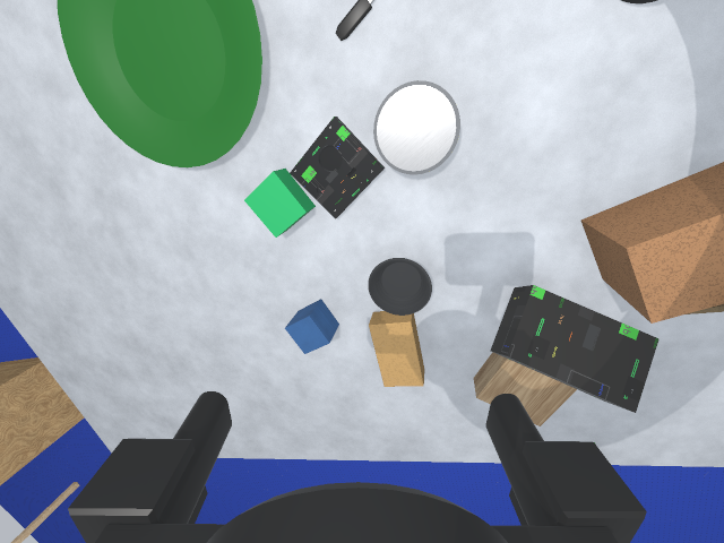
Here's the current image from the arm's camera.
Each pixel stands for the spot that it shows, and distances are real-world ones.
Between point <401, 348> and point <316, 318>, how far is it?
about 120 mm

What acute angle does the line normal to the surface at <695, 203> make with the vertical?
about 90°

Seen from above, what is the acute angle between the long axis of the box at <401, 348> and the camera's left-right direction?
about 77°

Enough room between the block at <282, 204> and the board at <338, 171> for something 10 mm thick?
no

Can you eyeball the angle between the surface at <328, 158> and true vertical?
about 90°

